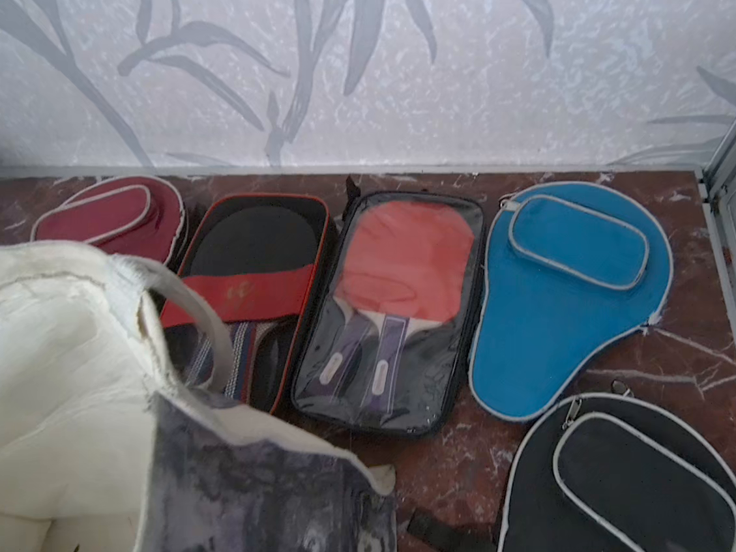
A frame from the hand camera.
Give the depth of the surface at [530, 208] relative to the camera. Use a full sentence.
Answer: The range from the camera to the surface at [530, 208] is 483 millimetres.
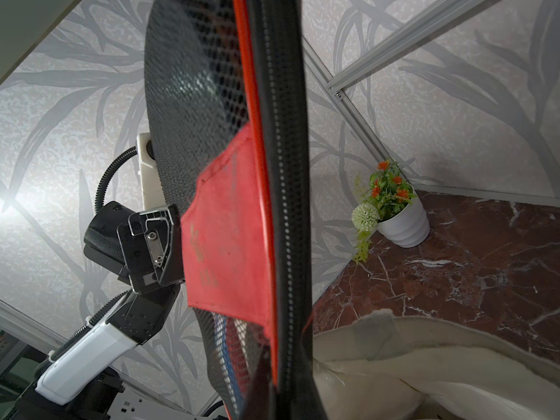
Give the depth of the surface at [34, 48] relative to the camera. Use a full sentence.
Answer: The range from the camera to the surface at [34, 48] is 554 millimetres.
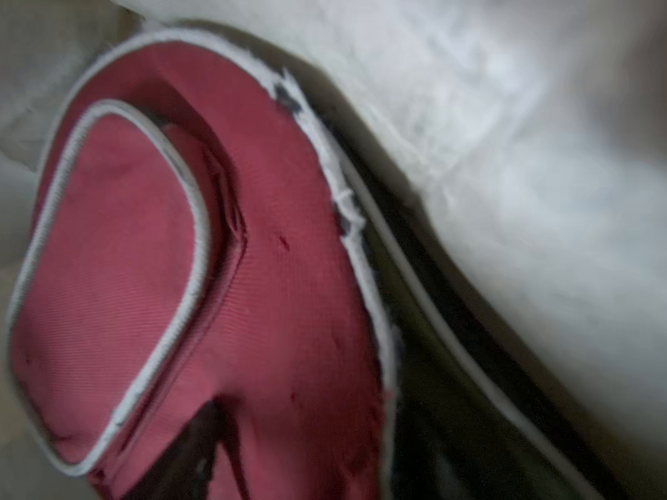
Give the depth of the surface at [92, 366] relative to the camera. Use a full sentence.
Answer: The range from the camera to the surface at [92, 366] is 96 millimetres.
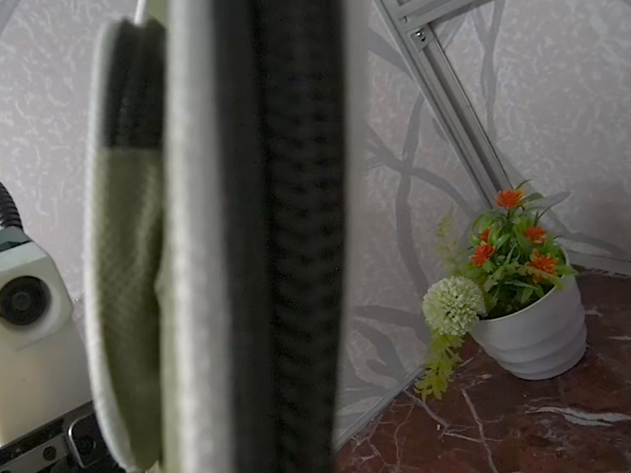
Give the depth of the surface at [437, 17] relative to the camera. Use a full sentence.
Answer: The range from the camera to the surface at [437, 17] is 724 millimetres.
